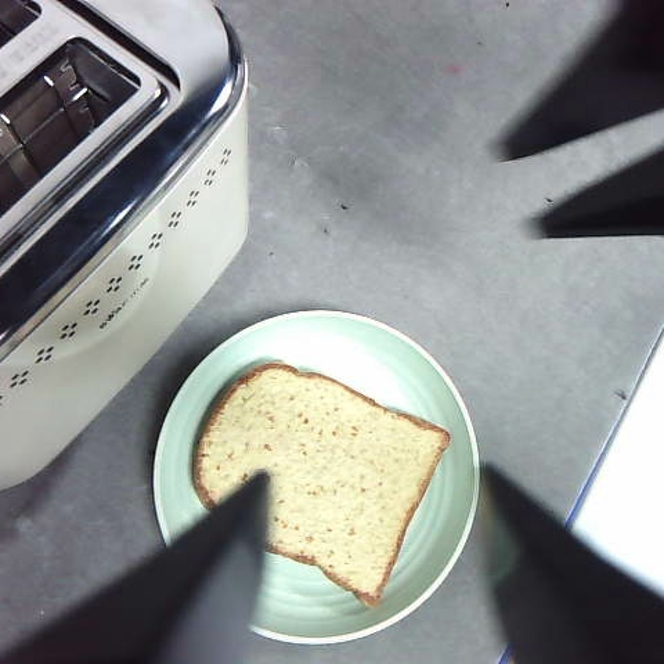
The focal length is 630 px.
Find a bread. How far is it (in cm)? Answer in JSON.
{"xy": [352, 464], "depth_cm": 39.0}
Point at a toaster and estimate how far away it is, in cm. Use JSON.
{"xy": [86, 173], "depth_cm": 24.9}
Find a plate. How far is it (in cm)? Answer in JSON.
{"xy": [354, 349], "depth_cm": 43.5}
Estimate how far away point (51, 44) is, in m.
0.264
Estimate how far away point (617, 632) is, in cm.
6.9
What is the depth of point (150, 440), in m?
0.401
